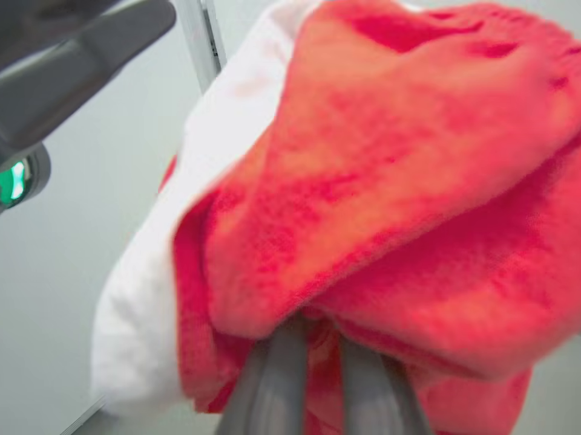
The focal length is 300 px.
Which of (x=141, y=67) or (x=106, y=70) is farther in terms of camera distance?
(x=141, y=67)

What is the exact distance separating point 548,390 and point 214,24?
1.00 meters

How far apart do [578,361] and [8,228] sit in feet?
3.36

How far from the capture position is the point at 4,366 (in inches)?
18.25

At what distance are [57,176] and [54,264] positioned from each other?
14.5 centimetres

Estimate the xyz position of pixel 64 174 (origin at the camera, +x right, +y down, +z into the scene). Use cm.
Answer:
(-36.2, -6.9, 49.4)

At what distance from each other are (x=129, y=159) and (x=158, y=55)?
0.698 feet

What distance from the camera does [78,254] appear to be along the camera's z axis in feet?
1.74

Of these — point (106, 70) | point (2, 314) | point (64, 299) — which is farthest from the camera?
point (64, 299)

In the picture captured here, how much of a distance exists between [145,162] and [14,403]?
0.45 m

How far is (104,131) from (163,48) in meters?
0.20

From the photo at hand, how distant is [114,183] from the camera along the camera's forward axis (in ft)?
1.84

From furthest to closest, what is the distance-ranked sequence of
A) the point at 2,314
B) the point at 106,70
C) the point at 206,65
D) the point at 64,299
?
the point at 206,65, the point at 64,299, the point at 2,314, the point at 106,70

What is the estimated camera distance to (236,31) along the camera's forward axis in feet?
2.12

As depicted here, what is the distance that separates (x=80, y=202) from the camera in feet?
1.71

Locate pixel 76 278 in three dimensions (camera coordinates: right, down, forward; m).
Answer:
(-0.370, 0.106, 0.535)

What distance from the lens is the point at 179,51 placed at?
62.3 cm

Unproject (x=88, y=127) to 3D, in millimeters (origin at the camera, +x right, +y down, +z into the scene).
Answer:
(-335, -150, 511)

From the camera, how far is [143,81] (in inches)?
22.44

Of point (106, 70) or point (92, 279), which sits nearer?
point (106, 70)

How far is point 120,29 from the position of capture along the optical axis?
103mm

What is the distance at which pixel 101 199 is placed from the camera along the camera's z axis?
54.9 centimetres

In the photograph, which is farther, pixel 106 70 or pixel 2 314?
pixel 2 314
